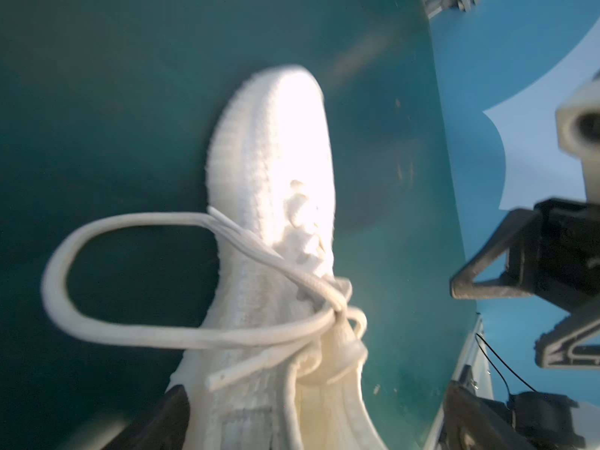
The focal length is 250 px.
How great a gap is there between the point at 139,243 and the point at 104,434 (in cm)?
7.2

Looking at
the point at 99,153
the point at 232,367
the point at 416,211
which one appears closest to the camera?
the point at 232,367

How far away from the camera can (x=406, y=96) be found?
0.40 meters

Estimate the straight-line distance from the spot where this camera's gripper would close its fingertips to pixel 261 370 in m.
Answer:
0.02

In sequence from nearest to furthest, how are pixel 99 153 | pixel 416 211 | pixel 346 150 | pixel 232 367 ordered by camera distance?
1. pixel 232 367
2. pixel 99 153
3. pixel 346 150
4. pixel 416 211

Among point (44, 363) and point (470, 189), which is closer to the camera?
point (44, 363)

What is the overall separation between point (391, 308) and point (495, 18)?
609 mm

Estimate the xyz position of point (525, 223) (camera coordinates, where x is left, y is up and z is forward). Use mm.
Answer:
(-158, 1, 167)

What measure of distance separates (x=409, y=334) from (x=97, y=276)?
316mm

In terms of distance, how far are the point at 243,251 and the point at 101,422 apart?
0.269 ft

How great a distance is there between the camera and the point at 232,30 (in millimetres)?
172

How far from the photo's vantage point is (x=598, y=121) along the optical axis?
11.5cm

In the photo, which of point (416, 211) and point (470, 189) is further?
point (470, 189)

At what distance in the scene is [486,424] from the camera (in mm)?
65

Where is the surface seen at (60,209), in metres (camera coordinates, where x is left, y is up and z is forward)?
(0.091, 0.005, 0.103)

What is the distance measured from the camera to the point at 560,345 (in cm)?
12.8

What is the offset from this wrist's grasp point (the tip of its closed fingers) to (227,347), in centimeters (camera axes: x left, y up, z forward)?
(3.2, 1.5, 0.2)

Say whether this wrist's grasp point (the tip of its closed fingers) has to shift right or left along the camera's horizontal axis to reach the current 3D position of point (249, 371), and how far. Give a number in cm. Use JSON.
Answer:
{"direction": "left", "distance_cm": 2.4}

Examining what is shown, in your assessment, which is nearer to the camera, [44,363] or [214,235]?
[44,363]

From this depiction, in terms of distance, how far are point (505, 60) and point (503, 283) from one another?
0.57 m

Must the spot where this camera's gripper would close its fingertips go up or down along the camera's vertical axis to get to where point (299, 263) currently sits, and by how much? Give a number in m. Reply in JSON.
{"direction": "up", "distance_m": 0.038}

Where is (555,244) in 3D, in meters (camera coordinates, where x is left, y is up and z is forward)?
(-0.180, -0.013, 0.165)

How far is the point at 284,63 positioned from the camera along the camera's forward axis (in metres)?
0.20

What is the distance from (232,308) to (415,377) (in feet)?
0.97

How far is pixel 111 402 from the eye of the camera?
0.338 feet

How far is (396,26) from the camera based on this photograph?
15.77 inches

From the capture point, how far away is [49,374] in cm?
9.4
